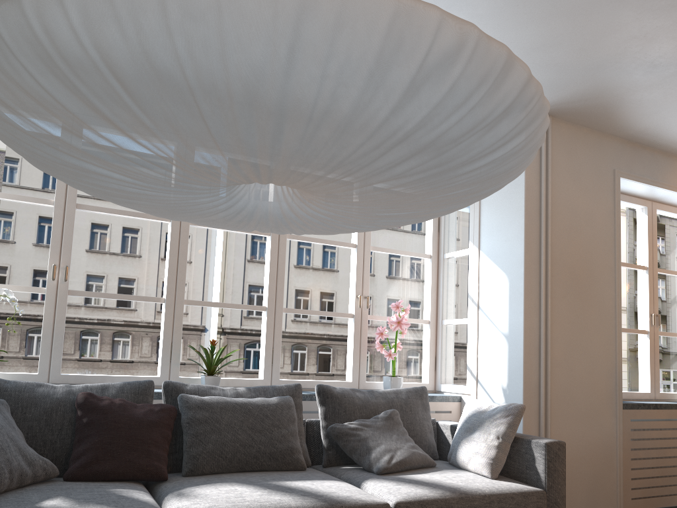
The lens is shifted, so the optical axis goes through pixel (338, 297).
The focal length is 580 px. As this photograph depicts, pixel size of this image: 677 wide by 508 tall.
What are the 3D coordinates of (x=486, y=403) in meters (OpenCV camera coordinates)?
(0.89, 0.64, 3.51)

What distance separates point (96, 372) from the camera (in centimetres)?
5430

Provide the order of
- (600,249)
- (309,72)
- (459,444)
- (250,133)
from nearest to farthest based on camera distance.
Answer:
(309,72)
(250,133)
(459,444)
(600,249)

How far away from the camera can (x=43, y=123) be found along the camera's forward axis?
1234 millimetres

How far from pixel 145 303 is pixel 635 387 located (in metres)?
43.2

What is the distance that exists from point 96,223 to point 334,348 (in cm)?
2560

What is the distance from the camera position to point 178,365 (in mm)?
3750

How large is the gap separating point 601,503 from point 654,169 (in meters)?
2.58

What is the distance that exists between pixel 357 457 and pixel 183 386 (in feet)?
3.39

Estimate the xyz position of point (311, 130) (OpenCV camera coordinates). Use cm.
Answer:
(-5, -33, 114)

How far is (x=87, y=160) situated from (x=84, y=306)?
5840 cm

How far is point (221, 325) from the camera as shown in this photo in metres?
53.9

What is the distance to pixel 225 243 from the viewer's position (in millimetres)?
54744

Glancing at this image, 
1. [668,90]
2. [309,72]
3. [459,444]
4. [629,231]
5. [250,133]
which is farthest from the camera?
[629,231]

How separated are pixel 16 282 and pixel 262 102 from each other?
60.6 m

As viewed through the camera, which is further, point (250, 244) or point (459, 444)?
point (250, 244)

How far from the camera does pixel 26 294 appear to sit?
177 ft

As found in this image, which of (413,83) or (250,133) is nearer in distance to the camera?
(413,83)

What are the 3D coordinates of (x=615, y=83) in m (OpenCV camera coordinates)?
(1.69, -1.31, 3.58)

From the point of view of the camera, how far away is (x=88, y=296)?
11.7 ft

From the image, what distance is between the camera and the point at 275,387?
3454 millimetres

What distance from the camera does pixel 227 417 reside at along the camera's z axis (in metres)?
3.07

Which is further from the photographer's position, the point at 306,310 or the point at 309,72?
the point at 306,310
